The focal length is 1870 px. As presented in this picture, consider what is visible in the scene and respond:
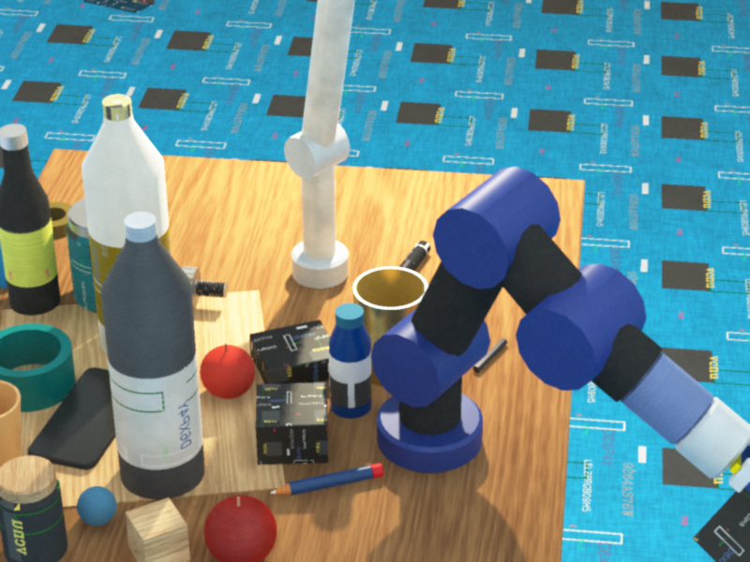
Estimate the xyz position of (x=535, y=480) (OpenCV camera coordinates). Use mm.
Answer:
(167, 206, 1939)

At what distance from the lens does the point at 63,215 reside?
2.352 m

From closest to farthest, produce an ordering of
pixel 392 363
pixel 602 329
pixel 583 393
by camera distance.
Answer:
pixel 602 329, pixel 392 363, pixel 583 393

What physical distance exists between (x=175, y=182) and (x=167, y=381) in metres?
0.646

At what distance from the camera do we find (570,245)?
2305 mm

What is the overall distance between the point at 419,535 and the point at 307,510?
0.119 meters

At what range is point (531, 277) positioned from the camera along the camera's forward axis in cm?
173.1

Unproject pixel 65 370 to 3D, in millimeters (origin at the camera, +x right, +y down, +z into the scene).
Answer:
(-337, 97, 2037)

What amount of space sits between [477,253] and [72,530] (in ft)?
1.647

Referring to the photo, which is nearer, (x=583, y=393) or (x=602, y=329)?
(x=602, y=329)

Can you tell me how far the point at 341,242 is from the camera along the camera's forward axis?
2.315 meters

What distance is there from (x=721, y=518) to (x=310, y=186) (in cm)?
66.8

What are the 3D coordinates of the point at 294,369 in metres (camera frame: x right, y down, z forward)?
(-0.088, 0.097, 2.055)

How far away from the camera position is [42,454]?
1.961 meters

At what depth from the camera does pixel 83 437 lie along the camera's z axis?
1.984 meters

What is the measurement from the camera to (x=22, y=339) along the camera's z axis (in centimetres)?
208.5

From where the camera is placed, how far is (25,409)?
6.669 feet

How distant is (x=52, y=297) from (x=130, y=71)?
2.141 m

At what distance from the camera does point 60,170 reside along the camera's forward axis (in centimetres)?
246.2

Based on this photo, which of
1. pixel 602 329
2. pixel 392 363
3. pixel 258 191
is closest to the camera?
pixel 602 329

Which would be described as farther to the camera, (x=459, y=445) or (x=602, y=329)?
(x=459, y=445)

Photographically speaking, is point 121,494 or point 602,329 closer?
point 602,329

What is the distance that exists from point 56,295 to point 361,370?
419 mm
